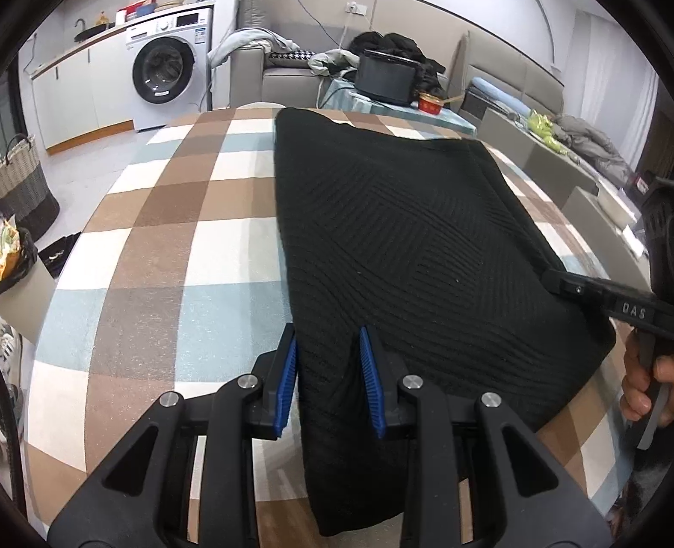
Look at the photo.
> Is it the spot at (355,368) or the tabletop near (167,260) that's closer to the camera?
spot at (355,368)
> Which is further off, the spot at (306,73) or the sweater near (402,234)?
spot at (306,73)
> How far away from the viewer does the spot at (99,281) sit? Measure in m.
0.152
> How far apart, point to point, are the sweater near (402,234) and the tabletop near (167,260)? Measure in m.
0.190
